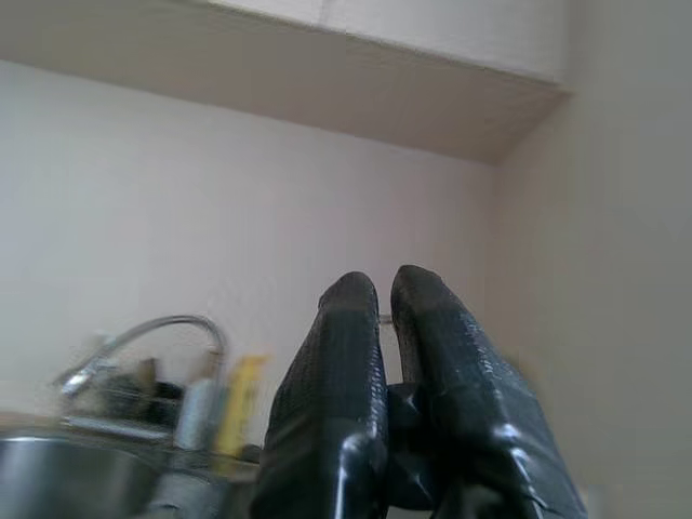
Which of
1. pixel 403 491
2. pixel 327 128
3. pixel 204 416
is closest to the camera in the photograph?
pixel 403 491

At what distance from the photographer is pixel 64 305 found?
3.053 ft

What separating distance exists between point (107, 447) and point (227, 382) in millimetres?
244

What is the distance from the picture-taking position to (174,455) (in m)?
0.83

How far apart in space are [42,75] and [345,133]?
755mm

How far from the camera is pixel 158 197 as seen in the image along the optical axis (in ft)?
3.31

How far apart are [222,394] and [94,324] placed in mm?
316

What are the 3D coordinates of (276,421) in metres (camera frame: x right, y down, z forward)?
(-0.011, 0.026, 0.066)

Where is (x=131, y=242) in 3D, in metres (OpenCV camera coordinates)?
(-0.484, -0.025, 0.976)

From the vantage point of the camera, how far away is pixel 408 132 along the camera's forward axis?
0.99 meters

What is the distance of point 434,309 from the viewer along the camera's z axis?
7.3 centimetres

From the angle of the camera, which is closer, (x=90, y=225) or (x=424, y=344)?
(x=424, y=344)

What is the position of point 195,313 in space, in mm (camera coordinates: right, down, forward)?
(-332, 129, 952)

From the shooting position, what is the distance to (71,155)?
1015 millimetres

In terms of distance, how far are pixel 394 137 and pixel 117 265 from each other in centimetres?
68.8

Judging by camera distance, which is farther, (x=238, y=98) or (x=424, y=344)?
(x=238, y=98)

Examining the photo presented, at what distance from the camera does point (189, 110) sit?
107.3cm

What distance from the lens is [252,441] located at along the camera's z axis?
909 millimetres

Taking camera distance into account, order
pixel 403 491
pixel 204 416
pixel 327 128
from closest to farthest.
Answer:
pixel 403 491 → pixel 204 416 → pixel 327 128

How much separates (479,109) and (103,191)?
0.85m

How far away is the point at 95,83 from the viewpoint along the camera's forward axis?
42.10 inches

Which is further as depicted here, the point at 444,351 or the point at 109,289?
the point at 109,289

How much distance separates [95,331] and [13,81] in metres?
0.65
